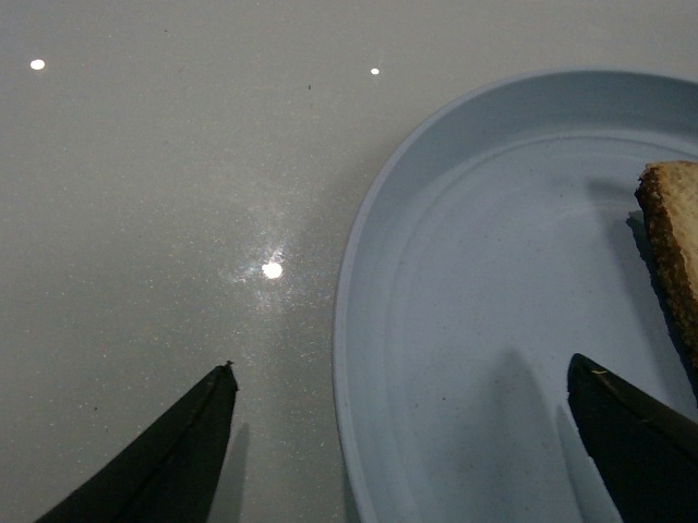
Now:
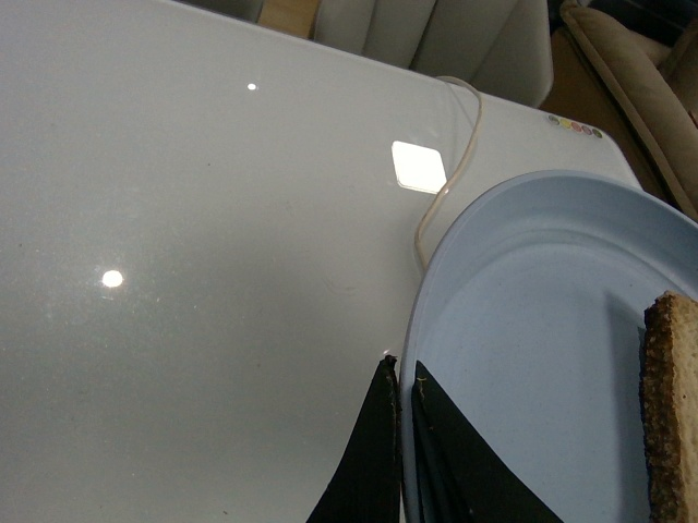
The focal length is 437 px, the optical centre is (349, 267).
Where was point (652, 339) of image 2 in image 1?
moved
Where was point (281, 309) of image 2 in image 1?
out of view
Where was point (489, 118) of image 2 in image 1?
out of view
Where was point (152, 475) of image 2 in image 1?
out of view
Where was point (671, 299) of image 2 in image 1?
moved
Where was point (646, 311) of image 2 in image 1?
moved
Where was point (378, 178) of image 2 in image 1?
out of view
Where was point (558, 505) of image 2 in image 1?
moved
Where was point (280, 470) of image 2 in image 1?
out of view
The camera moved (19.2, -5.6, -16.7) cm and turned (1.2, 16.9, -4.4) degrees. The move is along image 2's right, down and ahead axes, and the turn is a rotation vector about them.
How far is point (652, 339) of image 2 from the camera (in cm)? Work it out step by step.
In image 1: it moved, so can't triangulate
Depth by eye ≈ 15.6 cm
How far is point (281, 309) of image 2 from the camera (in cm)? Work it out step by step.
In image 1: out of view, so can't triangulate
Depth by eye ≈ 38.5 cm
